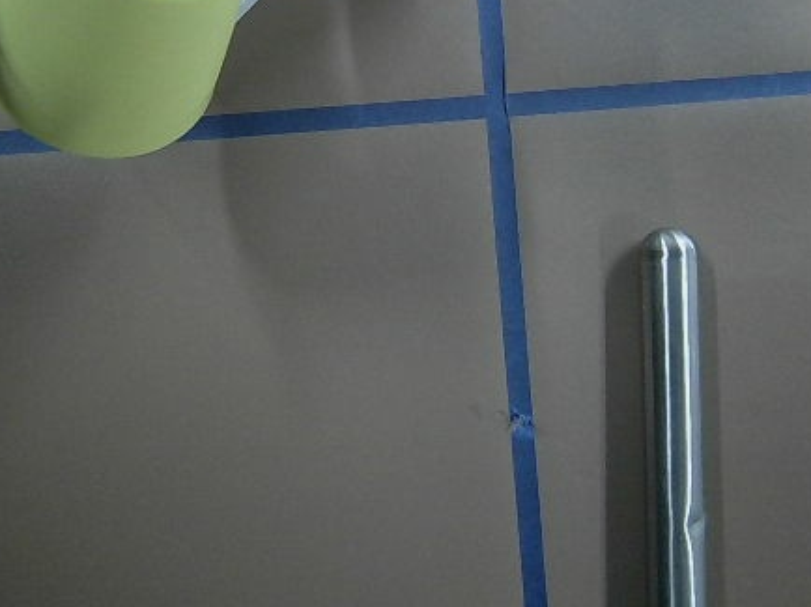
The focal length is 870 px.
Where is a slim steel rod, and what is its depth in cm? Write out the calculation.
Pixel: (677, 522)
Edges: (647, 448), (701, 447)
Apparent size = sqrt((701 - 647)**2 + (448 - 447)**2) = 54 px
Physical size ~ 2.1 cm
Depth = focal length * physical size / apparent size = 870 * 2.1 / 54 = 33.8 cm
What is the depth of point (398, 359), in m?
0.362
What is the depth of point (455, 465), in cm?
36.4
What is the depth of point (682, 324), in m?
0.349
